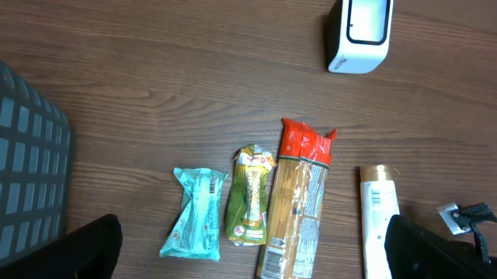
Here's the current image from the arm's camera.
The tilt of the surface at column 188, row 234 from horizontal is 3 deg.
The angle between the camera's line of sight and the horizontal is 76 deg.
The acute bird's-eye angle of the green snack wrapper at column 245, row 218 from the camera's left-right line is 82 deg.
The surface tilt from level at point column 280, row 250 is 25 deg.
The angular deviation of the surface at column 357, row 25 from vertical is 71 deg.
